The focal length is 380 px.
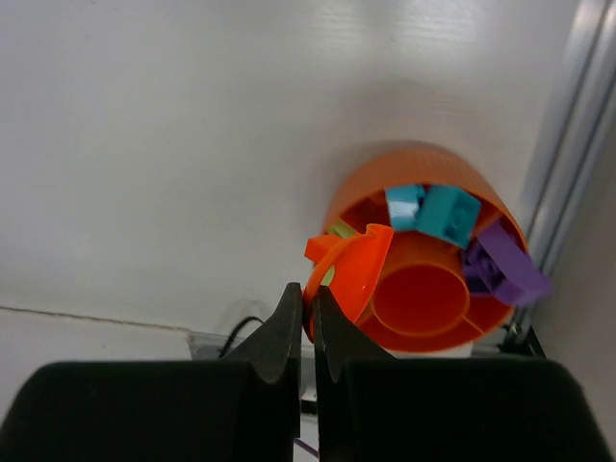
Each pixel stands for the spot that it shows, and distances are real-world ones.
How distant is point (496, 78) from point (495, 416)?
30.6 cm

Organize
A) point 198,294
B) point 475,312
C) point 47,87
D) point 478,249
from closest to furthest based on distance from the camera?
point 478,249 < point 475,312 < point 47,87 < point 198,294

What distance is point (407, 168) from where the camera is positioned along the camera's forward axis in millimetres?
253

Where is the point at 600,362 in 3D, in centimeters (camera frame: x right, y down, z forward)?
(24.2, 10.7, 31.7)

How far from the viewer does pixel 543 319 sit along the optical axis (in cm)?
40.7

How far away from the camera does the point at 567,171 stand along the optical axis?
32.6cm

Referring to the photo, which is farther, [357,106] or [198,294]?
[198,294]

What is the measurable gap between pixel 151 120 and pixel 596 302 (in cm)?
42.2

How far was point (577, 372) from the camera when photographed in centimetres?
34.5

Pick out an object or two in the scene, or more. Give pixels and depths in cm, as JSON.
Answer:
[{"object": "metal rail", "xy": [558, 144], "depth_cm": 30.9}, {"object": "central cup", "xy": [423, 298], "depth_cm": 28.1}]

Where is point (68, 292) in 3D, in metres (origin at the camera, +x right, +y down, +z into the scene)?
(-0.302, 0.069, 0.459)

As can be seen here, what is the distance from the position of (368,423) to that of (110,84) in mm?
373

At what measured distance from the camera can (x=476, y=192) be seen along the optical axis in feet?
0.75

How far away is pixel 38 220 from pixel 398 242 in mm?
390

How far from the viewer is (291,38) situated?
0.936 feet

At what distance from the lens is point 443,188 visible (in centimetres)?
23.1

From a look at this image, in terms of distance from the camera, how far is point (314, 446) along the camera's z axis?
0.53 m
